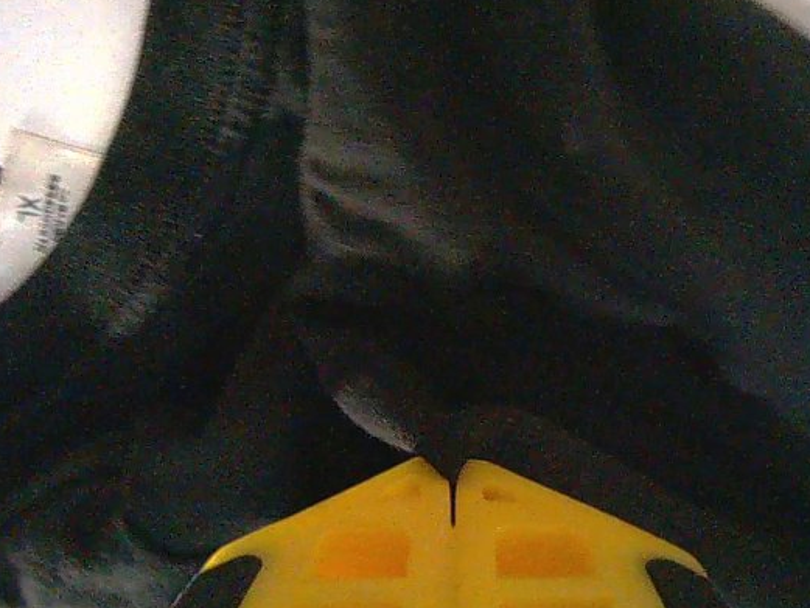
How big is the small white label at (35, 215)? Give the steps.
Physical size ≈ 2.9 cm
Opposite edges: (21, 263), (58, 141)
Apparent size = √((58 − 21)² + (263 − 141)²) = 127 px
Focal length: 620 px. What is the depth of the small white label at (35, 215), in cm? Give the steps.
Depth = focal length × physical size ÷ apparent size = 620 × 2.9 ÷ 127 = 14.2 cm
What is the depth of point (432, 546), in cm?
6.6
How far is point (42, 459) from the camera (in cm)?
13.3
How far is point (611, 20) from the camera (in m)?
0.132
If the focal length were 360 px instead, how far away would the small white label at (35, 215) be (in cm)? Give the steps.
Depth = focal length × physical size ÷ apparent size = 360 × 2.9 ÷ 127 = 8.2 cm
